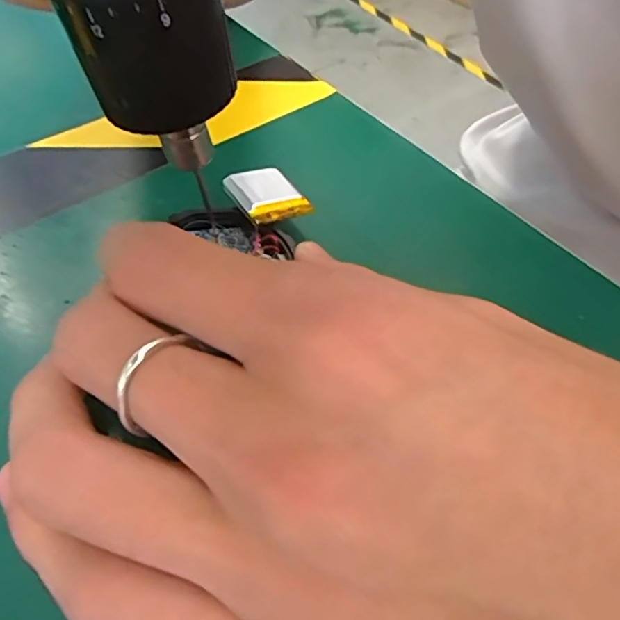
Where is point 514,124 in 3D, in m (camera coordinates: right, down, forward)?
(0.171, -0.155, 0.465)

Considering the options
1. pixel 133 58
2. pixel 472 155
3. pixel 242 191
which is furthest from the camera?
pixel 472 155

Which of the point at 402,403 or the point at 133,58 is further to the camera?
the point at 133,58

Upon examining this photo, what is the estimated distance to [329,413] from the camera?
3.13 inches

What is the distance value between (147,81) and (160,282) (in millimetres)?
47

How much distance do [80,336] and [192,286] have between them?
24 millimetres

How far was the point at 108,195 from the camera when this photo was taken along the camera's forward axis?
0.625 feet

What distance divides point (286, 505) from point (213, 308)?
1.32 inches

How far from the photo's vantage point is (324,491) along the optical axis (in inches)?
3.04

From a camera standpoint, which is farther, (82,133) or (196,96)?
(82,133)

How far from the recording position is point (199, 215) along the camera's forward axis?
0.565 ft

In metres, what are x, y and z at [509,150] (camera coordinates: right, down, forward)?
(0.158, -0.126, 0.439)

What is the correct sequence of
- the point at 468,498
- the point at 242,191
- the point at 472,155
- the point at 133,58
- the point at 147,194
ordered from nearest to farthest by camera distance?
the point at 468,498 < the point at 133,58 < the point at 242,191 < the point at 147,194 < the point at 472,155

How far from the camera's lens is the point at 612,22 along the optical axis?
0.837 feet

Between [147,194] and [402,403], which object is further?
[147,194]

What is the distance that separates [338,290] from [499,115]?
18.14 inches

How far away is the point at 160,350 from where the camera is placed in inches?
3.70

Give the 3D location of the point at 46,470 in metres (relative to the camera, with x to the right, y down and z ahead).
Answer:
(-0.042, 0.026, 0.090)

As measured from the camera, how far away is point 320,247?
0.160 metres

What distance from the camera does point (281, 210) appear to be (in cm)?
17.1

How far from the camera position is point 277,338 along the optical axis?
0.267 ft

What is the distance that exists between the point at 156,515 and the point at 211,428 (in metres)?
0.016

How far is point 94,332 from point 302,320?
42 mm
